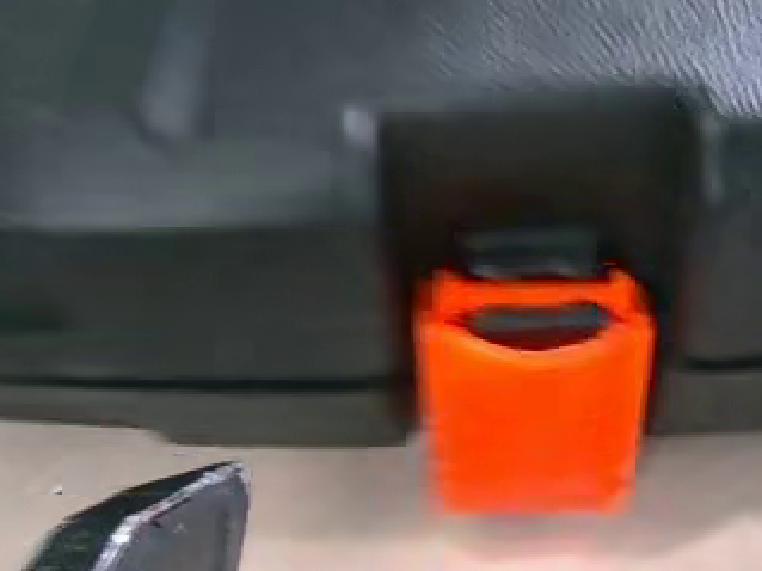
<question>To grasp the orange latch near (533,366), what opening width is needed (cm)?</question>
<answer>That'd be about 2.8 centimeters.</answer>
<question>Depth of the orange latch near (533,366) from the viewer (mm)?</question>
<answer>Roughly 109 millimeters from the viewpoint.</answer>
